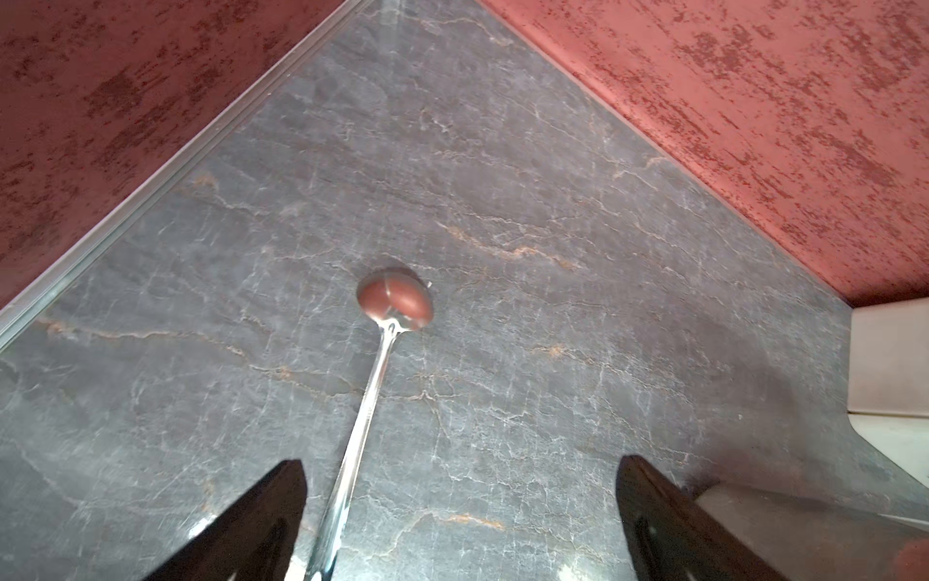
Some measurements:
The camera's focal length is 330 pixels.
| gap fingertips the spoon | 0.205 metres |
